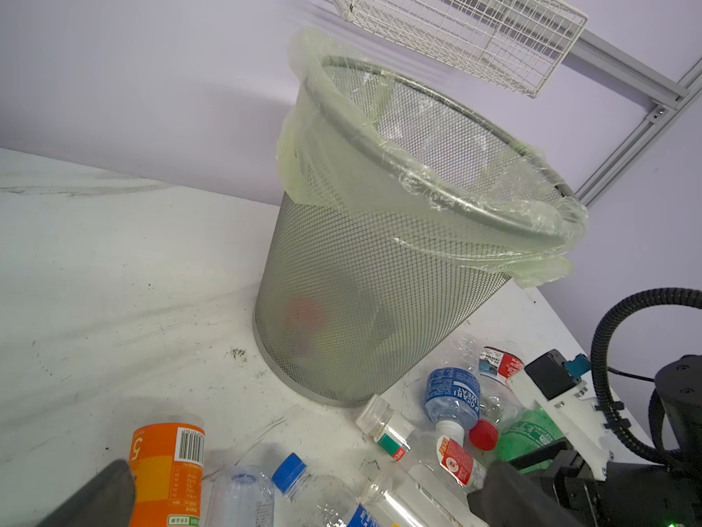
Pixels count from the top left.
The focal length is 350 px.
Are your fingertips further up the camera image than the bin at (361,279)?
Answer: No
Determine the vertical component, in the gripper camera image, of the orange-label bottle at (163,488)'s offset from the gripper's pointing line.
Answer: Down: 0.153 m
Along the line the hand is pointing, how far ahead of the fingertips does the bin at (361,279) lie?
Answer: Approximately 0.204 m
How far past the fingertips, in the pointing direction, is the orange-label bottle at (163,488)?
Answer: Approximately 0.102 m
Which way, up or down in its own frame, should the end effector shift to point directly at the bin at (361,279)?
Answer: Down
